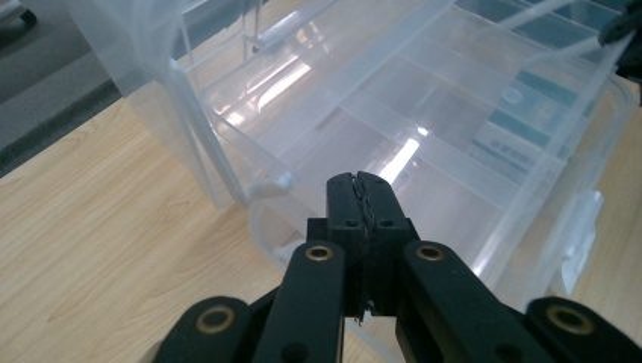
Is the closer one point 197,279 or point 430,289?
point 430,289

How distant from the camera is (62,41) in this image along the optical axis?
145.9 centimetres

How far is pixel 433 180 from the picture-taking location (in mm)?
351

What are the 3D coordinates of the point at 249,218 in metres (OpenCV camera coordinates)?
(-0.075, 0.038, 0.341)

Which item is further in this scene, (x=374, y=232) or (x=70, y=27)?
(x=70, y=27)

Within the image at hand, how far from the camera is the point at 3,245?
33.0 centimetres

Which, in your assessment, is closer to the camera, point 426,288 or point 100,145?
point 426,288

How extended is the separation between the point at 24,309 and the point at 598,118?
643 mm

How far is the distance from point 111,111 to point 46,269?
0.203m

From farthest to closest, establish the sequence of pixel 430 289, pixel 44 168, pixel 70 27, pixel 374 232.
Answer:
pixel 70 27, pixel 44 168, pixel 374 232, pixel 430 289

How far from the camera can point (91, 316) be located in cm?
29.5

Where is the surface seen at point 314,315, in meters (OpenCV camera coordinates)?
(-0.001, 0.023, 0.055)

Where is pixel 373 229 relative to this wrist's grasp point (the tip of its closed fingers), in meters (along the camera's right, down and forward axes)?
(0.003, 0.004, -0.031)

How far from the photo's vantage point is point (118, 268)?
1.040 ft

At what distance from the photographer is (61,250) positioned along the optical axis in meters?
0.326

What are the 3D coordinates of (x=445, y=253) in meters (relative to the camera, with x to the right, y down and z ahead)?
(0.028, 0.016, 0.072)

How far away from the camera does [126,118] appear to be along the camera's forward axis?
0.411m

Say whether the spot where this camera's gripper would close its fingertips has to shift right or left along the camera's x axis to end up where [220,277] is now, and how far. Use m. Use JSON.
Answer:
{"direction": "left", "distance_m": 0.105}

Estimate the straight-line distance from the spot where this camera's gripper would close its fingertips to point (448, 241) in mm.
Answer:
241

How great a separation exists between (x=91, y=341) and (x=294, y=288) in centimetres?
32.0

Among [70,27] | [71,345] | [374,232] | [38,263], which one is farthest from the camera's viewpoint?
[70,27]

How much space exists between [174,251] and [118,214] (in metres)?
0.080

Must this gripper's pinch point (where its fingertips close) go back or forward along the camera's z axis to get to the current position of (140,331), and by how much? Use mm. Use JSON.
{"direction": "forward", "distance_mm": 175}

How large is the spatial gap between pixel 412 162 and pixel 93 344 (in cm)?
35.0

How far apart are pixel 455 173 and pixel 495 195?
47mm

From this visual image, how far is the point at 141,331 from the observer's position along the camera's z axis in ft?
0.947

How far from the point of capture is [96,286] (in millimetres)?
309
